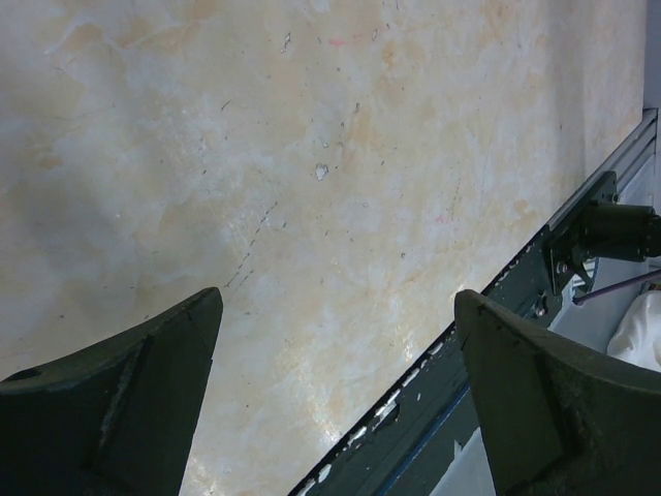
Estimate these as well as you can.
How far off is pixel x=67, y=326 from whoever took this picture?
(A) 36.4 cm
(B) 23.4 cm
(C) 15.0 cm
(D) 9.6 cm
C
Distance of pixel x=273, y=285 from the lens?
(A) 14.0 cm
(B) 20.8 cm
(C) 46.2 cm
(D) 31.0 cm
B
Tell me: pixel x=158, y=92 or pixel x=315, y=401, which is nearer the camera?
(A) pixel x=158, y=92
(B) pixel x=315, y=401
A
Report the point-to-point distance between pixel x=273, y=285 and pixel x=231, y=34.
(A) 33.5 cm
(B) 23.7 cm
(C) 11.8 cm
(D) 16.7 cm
C
